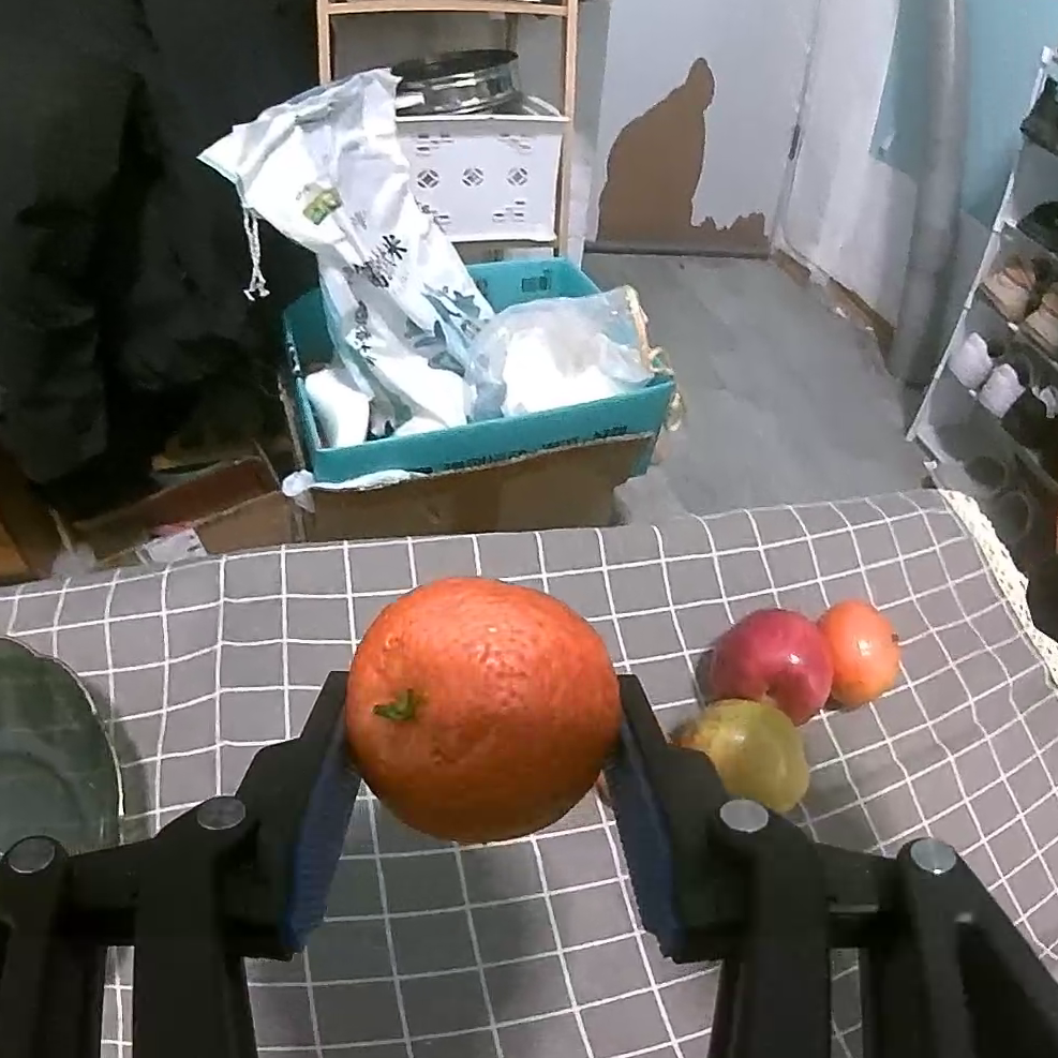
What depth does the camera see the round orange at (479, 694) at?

90 millimeters.

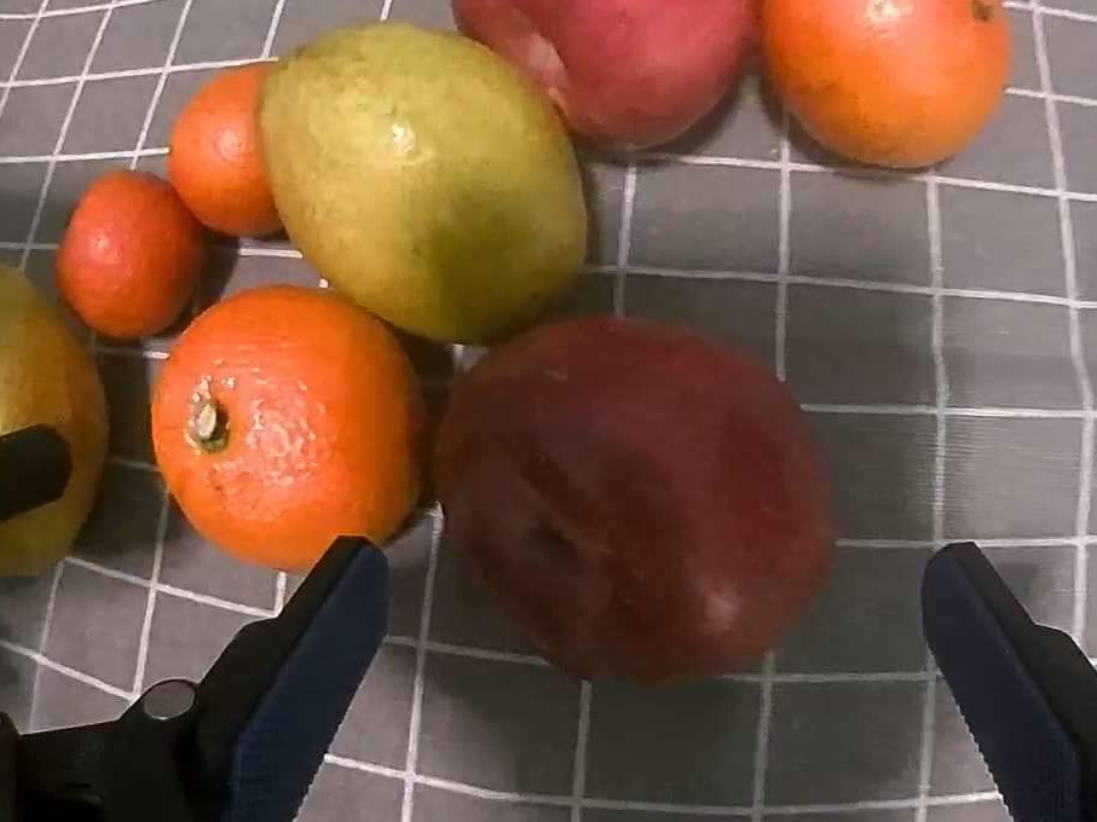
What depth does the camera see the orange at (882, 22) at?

143 millimeters.

